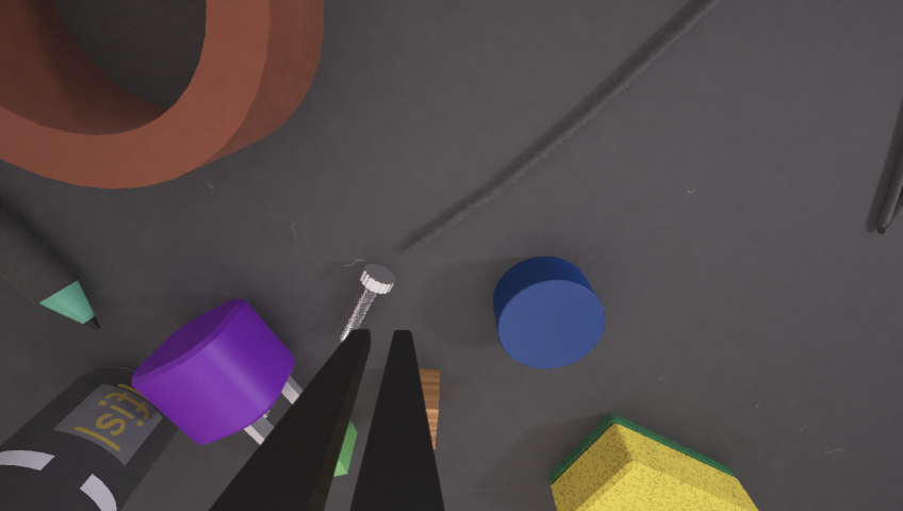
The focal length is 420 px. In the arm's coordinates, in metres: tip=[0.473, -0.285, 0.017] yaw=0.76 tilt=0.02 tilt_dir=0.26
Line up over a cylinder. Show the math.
Cylinder: at (546, 313)
Going straight down, the gripper lands at: (415, 201)
Gap right in the image ≈ 0.054 m
Gap up in the image ≈ -0.039 m
Image right, in the arm's axes = (cos(yaw), sin(yaw)) = (cos(0.76), sin(0.76)) = (0.725, 0.689)
Image up, in the arm's axes = (-sin(yaw), cos(yaw)) = (-0.689, 0.725)
Move = gap right × image right + gap up × image up = 0.054 × (0.725, 0.689) + (-0.039) × (-0.689, 0.725) = (0.066, 0.009) m
New position = tip + move = (0.473, -0.285) + (0.066, 0.009) = (0.539, -0.276) m
Length of the move = √(0.066² + 0.009²) = 0.067 m
Already lined up (within 0.02 m)? 0.067 ≥ 0.02, so no
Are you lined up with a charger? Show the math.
Charger: at (219, 375)
Going straight down, the gripper lands at: (415, 201)
Gap right in the image ≈ -0.072 m
Gap up in the image ≈ -0.057 m
Image right, in the arm's axes = (cos(yaw), sin(yaw)) = (cos(0.76), sin(0.76)) = (0.725, 0.689)
Image up, in the arm's axes = (-sin(yaw), cos(yaw)) = (-0.689, 0.725)
Move = gap right × image right + gap up × image up = -0.072 × (0.725, 0.689) + (-0.057) × (-0.689, 0.725) = (-0.013, -0.091) m
New position = tip + move = (0.473, -0.285) + (-0.013, -0.091) = (0.460, -0.376) m
Length of the move = √((-0.013)² + (-0.091)²) = 0.092 m
Lined up (within 0.02 m)? 0.092 ≥ 0.02, so no
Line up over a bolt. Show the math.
Bolt: at (374, 284)
Going straight down, the gripper lands at: (415, 201)
Gap right in the image ≈ -0.016 m
Gap up in the image ≈ -0.032 m
Image right, in the arm's axes = (cos(yaw), sin(yaw)) = (cos(0.76), sin(0.76)) = (0.725, 0.689)
Image up, in the arm's axes = (-sin(yaw), cos(yaw)) = (-0.689, 0.725)
Move = gap right × image right + gap up × image up = -0.016 × (0.725, 0.689) + (-0.032) × (-0.689, 0.725) = (0.010, -0.034) m
New position = tip + move = (0.473, -0.285) + (0.010, -0.034) = (0.483, -0.319) m
Length of the move = √(0.010² + (-0.034)²) = 0.035 m
Already lined up (within 0.02 m)? 0.035 ≥ 0.02, so no
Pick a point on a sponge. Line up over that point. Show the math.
Sponge: at (642, 474)
Going straight down, the gripper lands at: (415, 201)
Gap right in the image ≈ 0.106 m
Gap up in the image ≈ -0.122 m
Image right, in the arm's axes = (cos(yaw), sin(yaw)) = (cos(0.76), sin(0.76)) = (0.725, 0.689)
Image up, in the arm's axes = (-sin(yaw), cos(yaw)) = (-0.689, 0.725)
Move = gap right × image right + gap up × image up = 0.106 × (0.725, 0.689) + (-0.122) × (-0.689, 0.725) = (0.161, -0.015) m
New position = tip + move = (0.473, -0.285) + (0.161, -0.015) = (0.634, -0.300) m
Length of the move = √(0.161² + (-0.015)²) = 0.162 m
Already lined up (within 0.02 m)? 0.162 ≥ 0.02, so no
